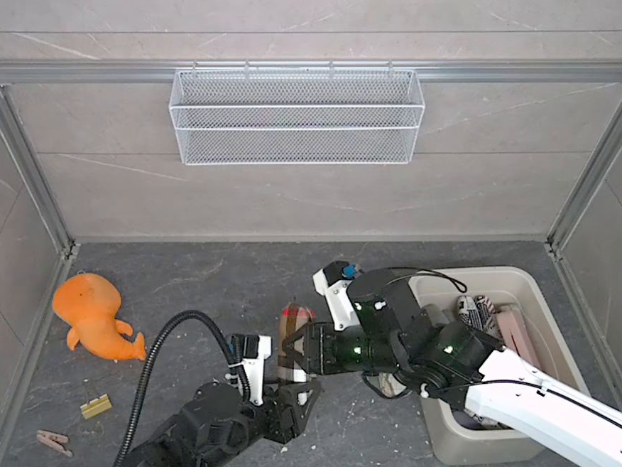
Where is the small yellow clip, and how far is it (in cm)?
(102, 404), 95.3 cm
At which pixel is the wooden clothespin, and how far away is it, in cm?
(57, 441), 91.2 cm
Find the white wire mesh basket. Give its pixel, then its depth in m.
(206, 105), 0.938 m
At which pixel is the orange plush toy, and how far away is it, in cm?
(89, 303), 101.6 cm
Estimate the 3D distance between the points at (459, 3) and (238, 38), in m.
0.377
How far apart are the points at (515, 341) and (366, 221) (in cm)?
49.1
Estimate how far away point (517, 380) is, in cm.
50.6
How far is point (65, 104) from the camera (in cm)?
100.8
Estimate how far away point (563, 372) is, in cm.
83.2
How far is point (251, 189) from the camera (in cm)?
116.4
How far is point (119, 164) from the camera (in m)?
1.102
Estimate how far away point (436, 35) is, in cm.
90.5
